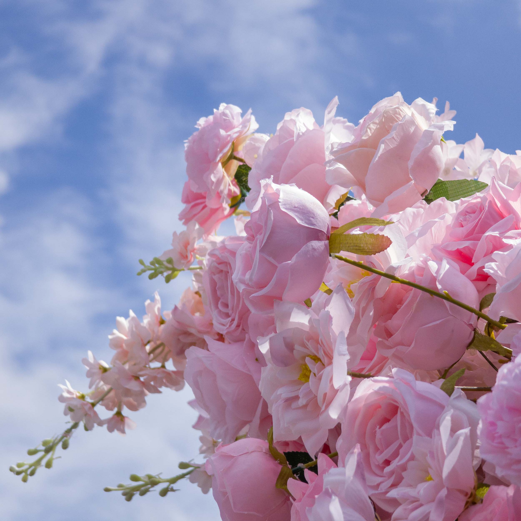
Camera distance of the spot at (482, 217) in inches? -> 17.2in
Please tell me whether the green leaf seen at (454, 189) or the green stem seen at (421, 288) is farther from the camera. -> the green leaf
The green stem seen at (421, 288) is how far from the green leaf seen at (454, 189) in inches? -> 6.7in
